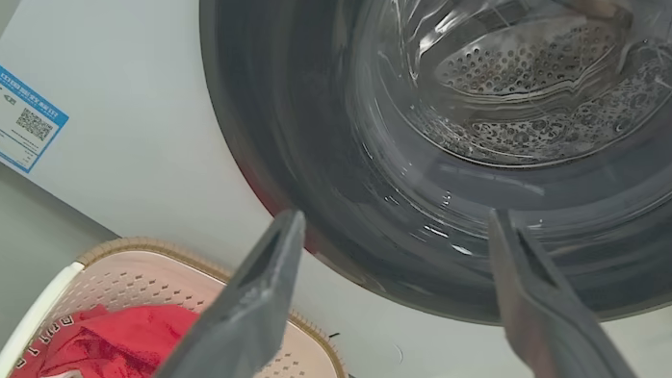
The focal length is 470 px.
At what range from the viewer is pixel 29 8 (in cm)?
37.7

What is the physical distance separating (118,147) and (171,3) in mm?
158

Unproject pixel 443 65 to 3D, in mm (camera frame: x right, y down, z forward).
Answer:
(85, -97, 365)

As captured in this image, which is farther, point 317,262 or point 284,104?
point 317,262

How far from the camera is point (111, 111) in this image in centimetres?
42.1

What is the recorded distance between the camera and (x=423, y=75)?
1.215ft

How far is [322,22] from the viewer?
12.69 inches

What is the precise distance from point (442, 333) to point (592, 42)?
365 mm

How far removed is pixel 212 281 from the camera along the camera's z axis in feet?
1.521

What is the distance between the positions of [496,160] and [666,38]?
0.523ft

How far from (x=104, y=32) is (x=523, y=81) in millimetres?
323

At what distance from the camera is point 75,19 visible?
37.3 centimetres

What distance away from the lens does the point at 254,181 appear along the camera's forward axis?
0.397 metres

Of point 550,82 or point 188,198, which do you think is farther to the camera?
point 188,198

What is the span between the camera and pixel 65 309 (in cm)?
41.4

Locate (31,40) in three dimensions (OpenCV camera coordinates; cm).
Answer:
(-23.7, -11.6, 39.4)

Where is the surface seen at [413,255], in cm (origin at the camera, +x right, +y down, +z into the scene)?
(7.4, 6.3, 43.8)

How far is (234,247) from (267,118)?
0.191 meters

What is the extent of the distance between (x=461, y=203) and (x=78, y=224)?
0.424 metres

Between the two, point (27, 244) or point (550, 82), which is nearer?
point (550, 82)

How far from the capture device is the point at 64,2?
0.367 m
